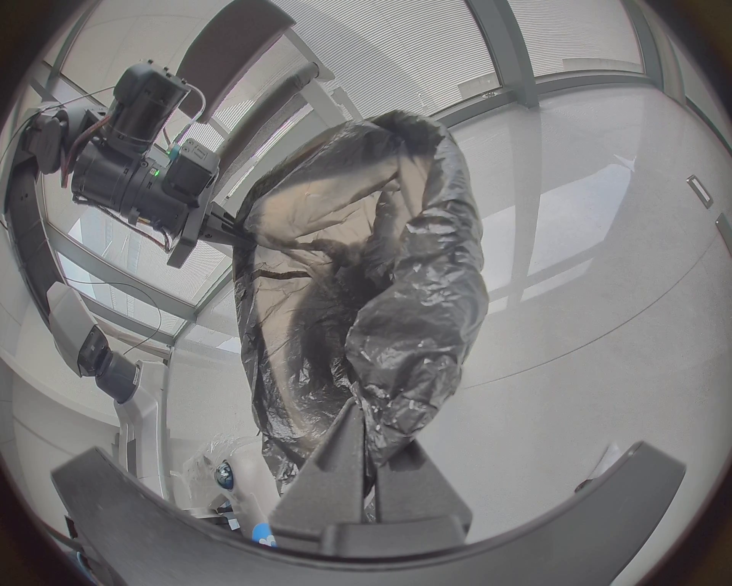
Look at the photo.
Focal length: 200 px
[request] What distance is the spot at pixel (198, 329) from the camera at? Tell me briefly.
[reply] Close to 1407 mm.
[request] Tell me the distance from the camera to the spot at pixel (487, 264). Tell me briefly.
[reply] Looks like 383 mm.
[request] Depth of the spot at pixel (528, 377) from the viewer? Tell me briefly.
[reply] I'd estimate 259 mm.
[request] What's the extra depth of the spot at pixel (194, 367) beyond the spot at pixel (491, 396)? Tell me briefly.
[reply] 874 mm more distance.
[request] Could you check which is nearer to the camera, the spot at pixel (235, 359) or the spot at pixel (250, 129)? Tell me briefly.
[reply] I'd say the spot at pixel (250, 129).
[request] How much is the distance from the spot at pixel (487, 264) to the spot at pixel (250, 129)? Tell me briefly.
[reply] approx 474 mm
